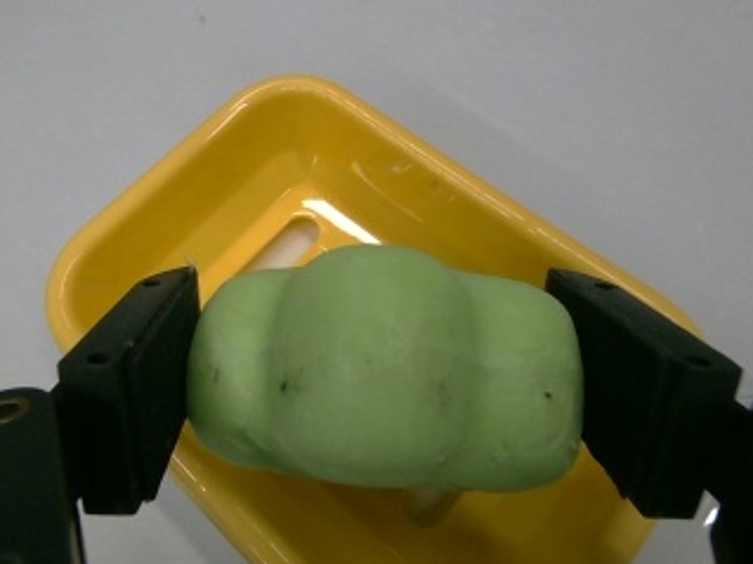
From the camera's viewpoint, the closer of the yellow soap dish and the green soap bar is the green soap bar.
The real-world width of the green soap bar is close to 33 millimetres.
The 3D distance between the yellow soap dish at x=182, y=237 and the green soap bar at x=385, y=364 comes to 92 millimetres.
